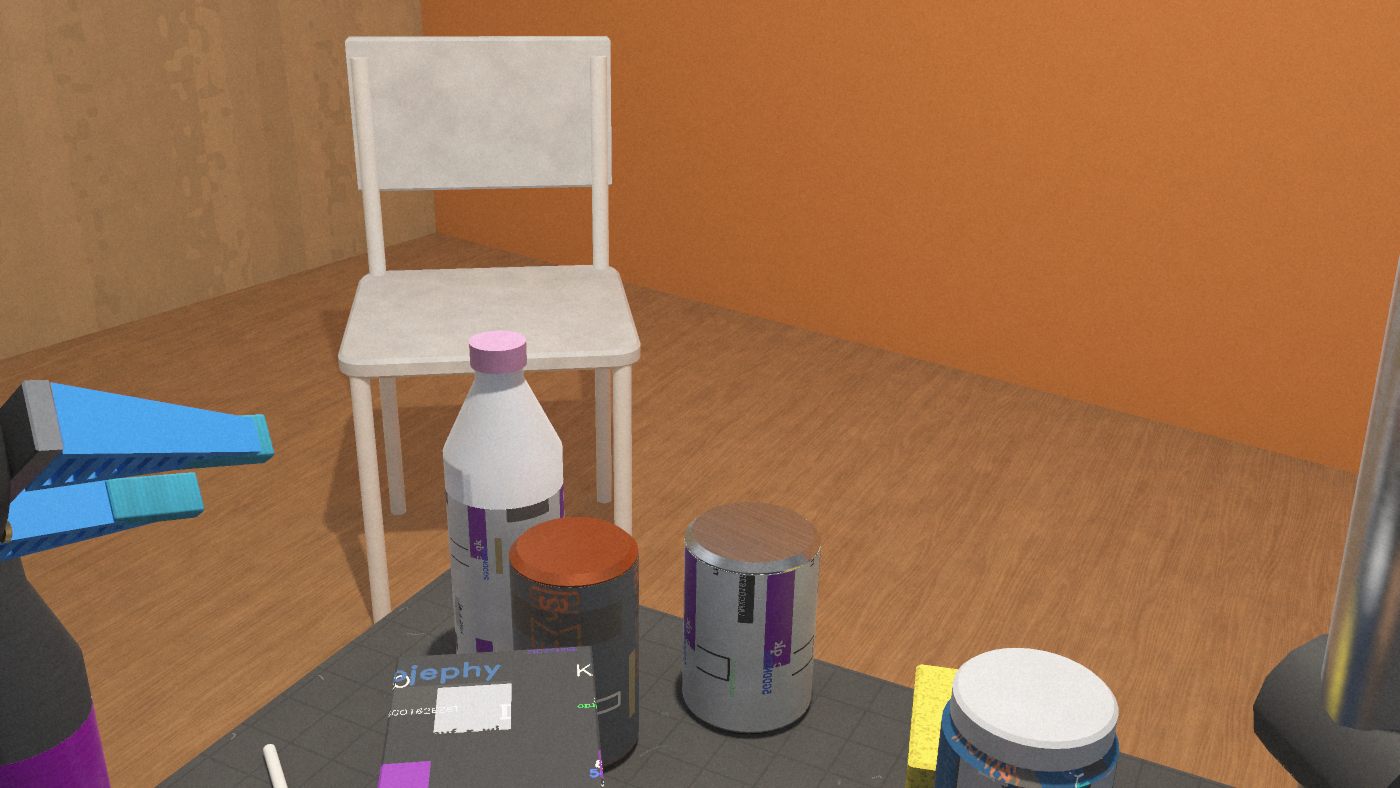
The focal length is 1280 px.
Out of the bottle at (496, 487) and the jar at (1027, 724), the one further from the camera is the bottle.
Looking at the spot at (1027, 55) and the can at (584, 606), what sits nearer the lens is the can at (584, 606).
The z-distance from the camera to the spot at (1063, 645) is 200.1 cm.
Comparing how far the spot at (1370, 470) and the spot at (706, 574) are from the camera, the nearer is the spot at (1370, 470).
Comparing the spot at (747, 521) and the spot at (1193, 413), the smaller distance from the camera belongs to the spot at (747, 521).
